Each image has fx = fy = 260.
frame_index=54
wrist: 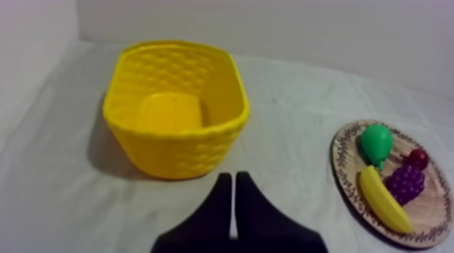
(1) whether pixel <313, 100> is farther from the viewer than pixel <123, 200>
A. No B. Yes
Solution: B
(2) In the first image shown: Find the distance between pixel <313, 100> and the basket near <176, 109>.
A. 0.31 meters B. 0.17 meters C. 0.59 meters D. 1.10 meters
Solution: A
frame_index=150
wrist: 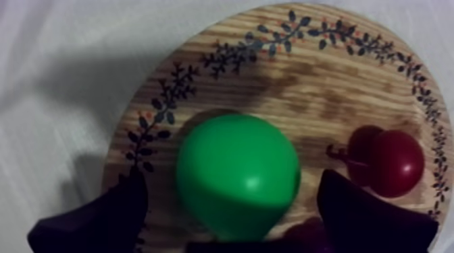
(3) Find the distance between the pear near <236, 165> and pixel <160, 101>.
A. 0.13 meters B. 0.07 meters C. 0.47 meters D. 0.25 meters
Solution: B
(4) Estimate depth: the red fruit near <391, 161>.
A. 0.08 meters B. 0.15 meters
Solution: B
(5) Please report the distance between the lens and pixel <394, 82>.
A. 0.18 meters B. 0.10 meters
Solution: A
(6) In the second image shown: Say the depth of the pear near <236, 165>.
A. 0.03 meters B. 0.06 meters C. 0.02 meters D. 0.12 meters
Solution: D
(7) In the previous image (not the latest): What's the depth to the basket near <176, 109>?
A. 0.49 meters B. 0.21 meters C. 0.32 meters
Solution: A
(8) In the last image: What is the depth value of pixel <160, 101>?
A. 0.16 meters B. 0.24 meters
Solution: A
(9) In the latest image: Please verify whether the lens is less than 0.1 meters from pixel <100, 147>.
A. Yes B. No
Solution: B
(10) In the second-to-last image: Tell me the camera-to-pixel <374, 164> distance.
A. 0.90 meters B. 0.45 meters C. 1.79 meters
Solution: B
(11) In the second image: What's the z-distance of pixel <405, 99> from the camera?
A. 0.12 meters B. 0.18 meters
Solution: B
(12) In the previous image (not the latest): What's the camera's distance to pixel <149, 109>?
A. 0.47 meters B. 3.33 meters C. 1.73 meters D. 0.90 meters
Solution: A
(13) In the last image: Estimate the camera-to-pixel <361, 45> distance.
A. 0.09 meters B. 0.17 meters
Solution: B
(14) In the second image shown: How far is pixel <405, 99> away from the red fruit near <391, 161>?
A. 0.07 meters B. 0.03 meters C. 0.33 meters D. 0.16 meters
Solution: A
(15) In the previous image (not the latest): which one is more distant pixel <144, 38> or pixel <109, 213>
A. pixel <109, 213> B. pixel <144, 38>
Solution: B
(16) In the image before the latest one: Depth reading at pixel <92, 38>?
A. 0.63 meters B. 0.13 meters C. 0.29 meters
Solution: A
